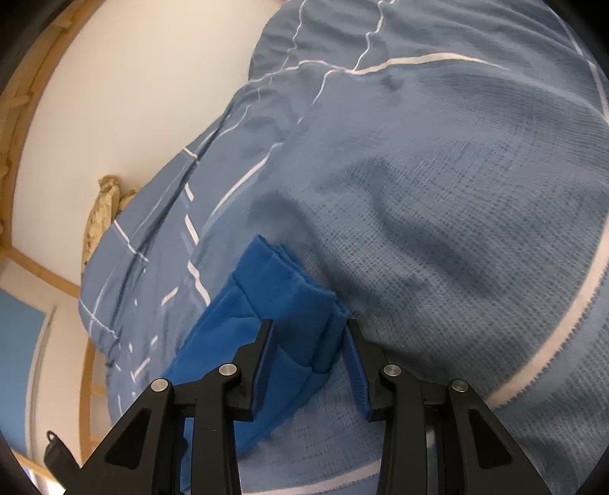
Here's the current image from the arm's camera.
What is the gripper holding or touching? Its jaws are around a folded piece of bright blue cloth, and appear to be touching it.
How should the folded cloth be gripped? Pinch its folded edge, avoiding the fabric underneath
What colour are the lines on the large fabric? White or off-white
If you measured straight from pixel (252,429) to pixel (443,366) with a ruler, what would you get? 11.9 centimeters.
